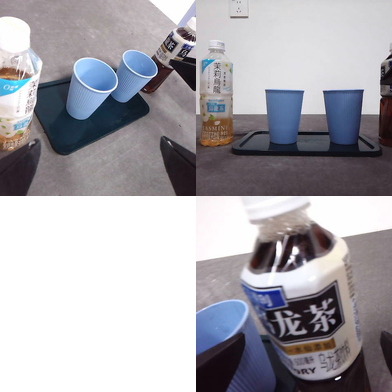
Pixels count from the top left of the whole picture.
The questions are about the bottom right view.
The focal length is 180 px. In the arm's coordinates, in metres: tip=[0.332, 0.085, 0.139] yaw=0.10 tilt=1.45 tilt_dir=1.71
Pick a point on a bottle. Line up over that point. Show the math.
Bottle: at (304, 306)
Spot straight below the gripper: (313, 337)
Gap right in the image ≈ 0.007 m (as if seen from straight overhead; perspective puts the point's pixel left of the landing spot)
Gap up in the image ≈ -0.023 m (as if seen from straight overhead; perspective puts the point's pixel above the landing spot)
Image right, in the arm's axes = (cos(yaw), sin(yaw)) = (cos(0.10), sin(0.10)) = (0.995, 0.100)
Image up, in the arm's axes = (-sin(yaw), cos(yaw)) = (-0.100, 0.995)
Move = gap right · image right + gap up · image up = 0.007 · (0.995, 0.100) + (-0.023) · (-0.100, 0.995) = (0.009, -0.022) m
Goal = tip + move = (0.332, 0.085) + (0.009, -0.022) = (0.341, 0.063) m
Distance to move = √(0.009² + (-0.022)²) = 0.024 m
Lined up before the move (within 0.02 m)? 0.024 ≥ 0.02, so no
